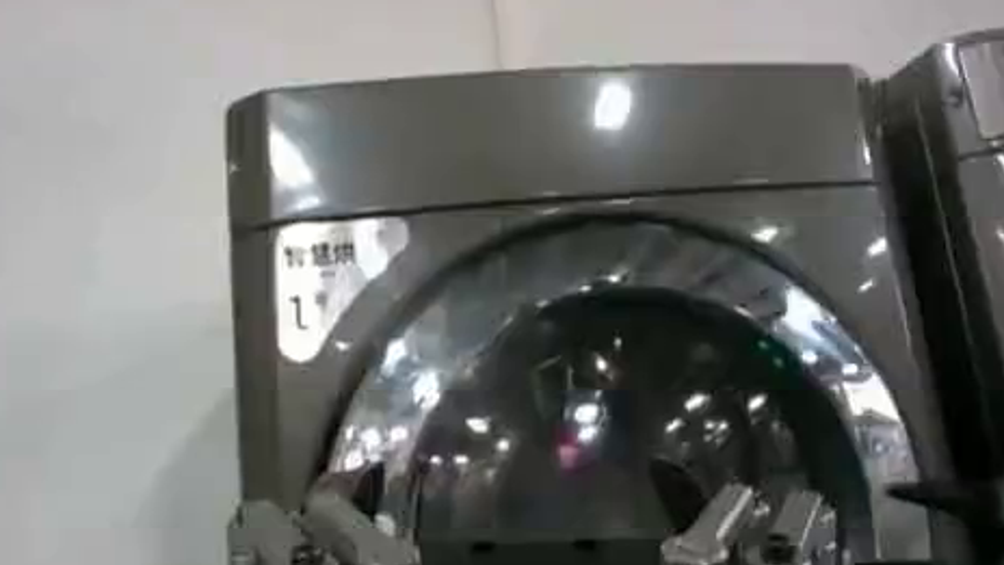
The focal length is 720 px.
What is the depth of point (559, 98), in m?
0.689
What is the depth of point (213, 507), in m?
1.262
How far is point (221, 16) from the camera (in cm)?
147.7
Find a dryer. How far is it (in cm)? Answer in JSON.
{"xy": [585, 403], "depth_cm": 65.7}
